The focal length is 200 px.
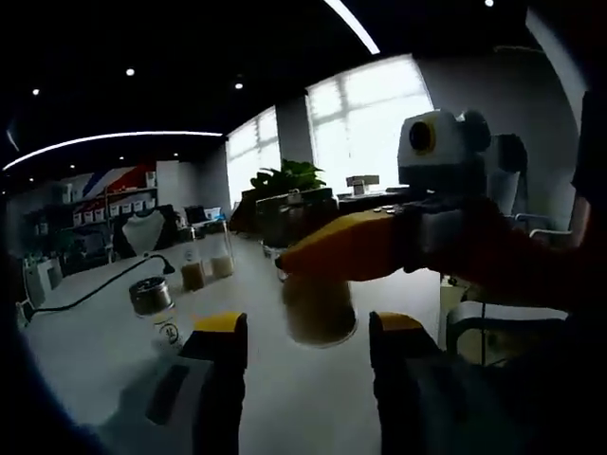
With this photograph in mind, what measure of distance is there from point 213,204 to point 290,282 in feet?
16.889

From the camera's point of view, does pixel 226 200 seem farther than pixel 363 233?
Yes

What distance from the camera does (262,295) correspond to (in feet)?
0.994

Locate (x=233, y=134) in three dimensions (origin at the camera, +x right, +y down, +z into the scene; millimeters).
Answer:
(-1663, -2017, 3785)

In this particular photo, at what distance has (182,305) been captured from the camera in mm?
266

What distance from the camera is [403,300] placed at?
0.227 meters

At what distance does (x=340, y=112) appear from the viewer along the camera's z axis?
232.8 cm

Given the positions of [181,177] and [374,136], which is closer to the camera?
[374,136]

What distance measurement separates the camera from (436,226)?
76 mm

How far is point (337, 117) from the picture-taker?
2379mm

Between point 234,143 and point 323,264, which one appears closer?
point 323,264

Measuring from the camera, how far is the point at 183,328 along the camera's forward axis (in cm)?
20.0

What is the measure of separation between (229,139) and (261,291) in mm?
4513

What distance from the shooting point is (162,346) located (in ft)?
0.394

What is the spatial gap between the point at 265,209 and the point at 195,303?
0.279 metres

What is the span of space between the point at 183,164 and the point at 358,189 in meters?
5.095

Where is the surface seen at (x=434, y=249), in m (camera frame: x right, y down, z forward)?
(0.057, 0.011, 0.079)

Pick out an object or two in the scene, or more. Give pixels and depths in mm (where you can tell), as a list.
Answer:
- plant (285, 179): 946 mm
- small metal-lidded jar (152, 296): 123 mm
- white table (104, 351)
